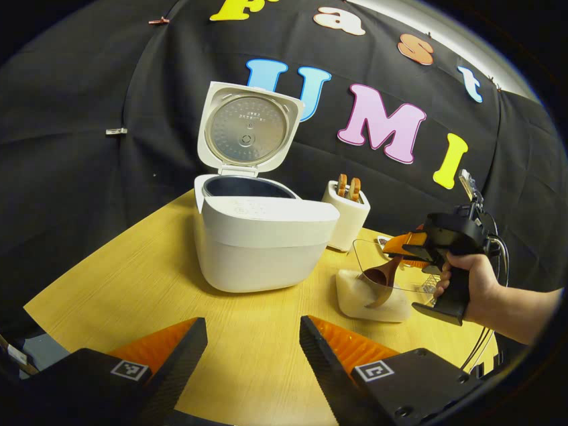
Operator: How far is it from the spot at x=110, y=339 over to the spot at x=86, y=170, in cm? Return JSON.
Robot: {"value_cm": 73.6}
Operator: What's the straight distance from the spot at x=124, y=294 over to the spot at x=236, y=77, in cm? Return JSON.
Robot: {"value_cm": 86.7}
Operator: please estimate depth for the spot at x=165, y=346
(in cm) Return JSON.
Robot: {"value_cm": 8.6}
